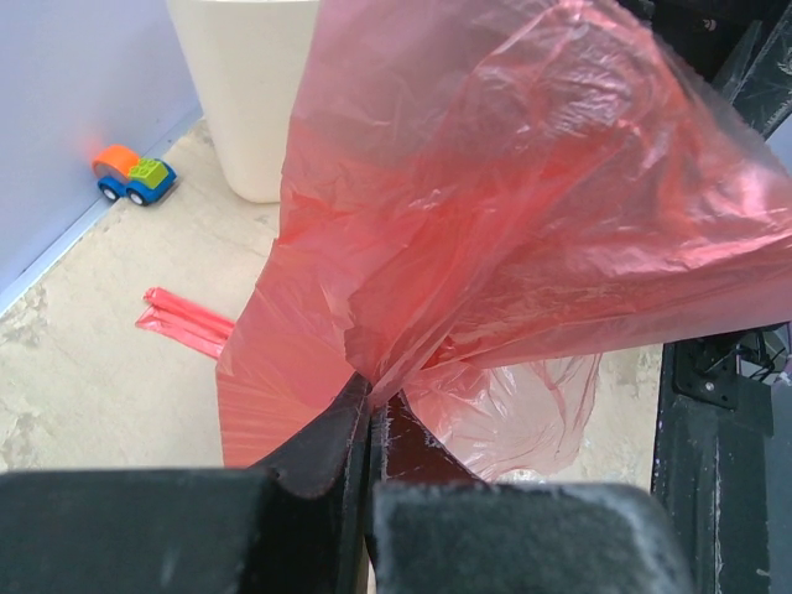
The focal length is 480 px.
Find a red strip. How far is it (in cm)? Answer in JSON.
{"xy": [177, 318], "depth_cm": 53.2}
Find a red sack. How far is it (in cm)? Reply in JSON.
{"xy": [504, 259], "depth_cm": 10.4}
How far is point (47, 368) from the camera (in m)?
0.489
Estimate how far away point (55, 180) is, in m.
0.561
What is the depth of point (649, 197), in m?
0.101
